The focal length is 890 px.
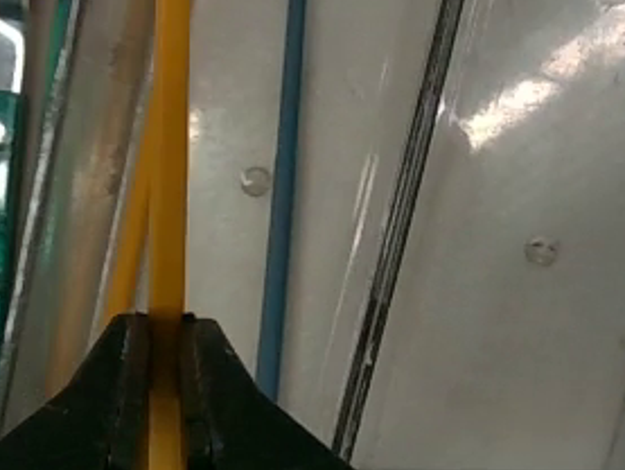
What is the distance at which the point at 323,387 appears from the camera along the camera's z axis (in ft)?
0.832

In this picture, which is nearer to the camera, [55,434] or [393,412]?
[55,434]

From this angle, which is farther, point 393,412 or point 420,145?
point 393,412

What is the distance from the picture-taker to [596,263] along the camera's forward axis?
244mm

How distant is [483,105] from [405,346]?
6.8cm

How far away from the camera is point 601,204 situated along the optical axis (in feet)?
0.797

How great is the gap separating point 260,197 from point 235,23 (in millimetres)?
49

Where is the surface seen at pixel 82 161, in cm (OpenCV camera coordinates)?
(-6.6, -2.1, 25.0)

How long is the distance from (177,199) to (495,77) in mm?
131

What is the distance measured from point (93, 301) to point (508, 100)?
0.128 metres

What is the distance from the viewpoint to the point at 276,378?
253mm

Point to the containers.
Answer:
(456,57)

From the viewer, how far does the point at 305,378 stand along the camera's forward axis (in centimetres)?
25.4

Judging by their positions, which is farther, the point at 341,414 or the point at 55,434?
the point at 341,414

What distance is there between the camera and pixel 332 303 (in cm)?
25.1

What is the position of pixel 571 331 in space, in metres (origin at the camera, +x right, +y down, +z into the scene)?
(0.067, 0.025, 0.247)

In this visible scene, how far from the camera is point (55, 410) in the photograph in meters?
0.098

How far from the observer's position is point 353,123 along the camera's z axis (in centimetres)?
24.6
